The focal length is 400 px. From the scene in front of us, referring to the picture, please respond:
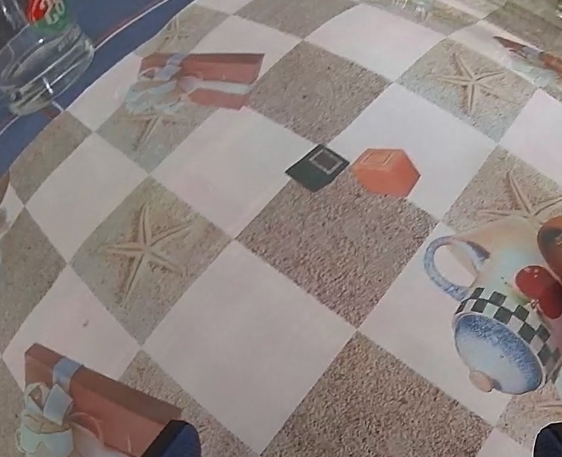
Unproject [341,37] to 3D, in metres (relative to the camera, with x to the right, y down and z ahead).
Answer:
(0.032, -0.125, 0.237)

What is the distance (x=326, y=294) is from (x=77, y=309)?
119 millimetres

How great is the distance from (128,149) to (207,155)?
53mm

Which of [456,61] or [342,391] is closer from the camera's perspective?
[342,391]

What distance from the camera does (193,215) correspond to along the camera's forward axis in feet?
0.618

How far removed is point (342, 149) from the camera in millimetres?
195

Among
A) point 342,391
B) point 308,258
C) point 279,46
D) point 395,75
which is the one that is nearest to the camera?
point 342,391

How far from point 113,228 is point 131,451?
10.6cm

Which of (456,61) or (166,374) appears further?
(456,61)

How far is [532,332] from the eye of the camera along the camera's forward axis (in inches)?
5.43

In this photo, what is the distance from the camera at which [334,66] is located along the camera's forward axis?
0.225 metres

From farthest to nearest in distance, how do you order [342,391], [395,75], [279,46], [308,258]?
[279,46]
[395,75]
[308,258]
[342,391]

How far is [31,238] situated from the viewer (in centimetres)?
20.2

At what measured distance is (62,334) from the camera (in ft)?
0.554

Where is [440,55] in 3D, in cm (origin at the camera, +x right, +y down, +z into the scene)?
(9.1, -11.2, 22.1)

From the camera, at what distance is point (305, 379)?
0.472 ft

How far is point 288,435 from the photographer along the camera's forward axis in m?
0.134

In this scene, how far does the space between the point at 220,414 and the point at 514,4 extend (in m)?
0.367

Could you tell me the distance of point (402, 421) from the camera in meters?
0.131

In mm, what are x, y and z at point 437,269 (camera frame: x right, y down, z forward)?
(65, 16, 158)

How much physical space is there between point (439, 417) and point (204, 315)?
0.102 m

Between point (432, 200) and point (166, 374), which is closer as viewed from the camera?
point (166, 374)

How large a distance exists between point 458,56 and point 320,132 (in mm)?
107
